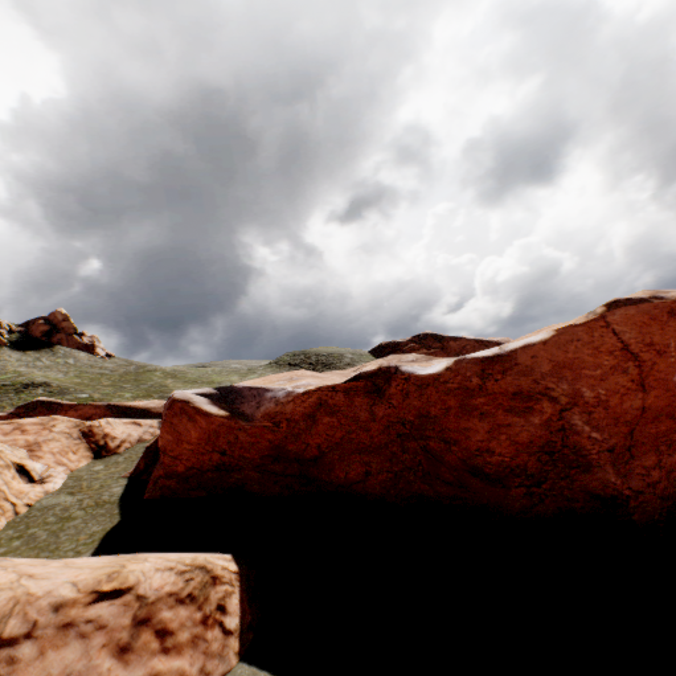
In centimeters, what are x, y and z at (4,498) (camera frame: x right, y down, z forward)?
(-1653, 804, 2049)

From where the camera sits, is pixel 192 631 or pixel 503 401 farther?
pixel 503 401

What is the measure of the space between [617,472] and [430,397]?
7148mm

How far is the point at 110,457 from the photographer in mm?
28751

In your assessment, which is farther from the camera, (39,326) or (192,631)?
(39,326)

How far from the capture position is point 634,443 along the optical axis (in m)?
15.1

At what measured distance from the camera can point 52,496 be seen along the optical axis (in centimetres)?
2248

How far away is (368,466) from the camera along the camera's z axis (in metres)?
18.6

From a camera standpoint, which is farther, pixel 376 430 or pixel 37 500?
pixel 37 500

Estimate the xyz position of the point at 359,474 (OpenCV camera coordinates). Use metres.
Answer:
(0.97, 6.29, 18.78)

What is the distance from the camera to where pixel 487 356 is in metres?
15.2

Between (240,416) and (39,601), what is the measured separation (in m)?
10.3

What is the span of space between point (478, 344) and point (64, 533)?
54.9m

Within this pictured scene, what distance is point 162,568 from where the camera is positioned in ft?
39.0

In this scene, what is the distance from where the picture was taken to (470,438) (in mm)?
15955

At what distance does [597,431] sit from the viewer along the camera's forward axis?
48.5 feet

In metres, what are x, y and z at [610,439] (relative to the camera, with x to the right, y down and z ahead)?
(9.75, 3.72, 14.84)

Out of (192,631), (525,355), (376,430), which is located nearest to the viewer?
(192,631)

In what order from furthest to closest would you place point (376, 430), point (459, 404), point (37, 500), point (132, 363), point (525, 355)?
point (132, 363) → point (37, 500) → point (376, 430) → point (459, 404) → point (525, 355)

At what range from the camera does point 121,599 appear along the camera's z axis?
35.2 ft

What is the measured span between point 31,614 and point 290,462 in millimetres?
11278

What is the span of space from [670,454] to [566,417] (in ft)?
14.7

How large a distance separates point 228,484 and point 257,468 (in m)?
2.06
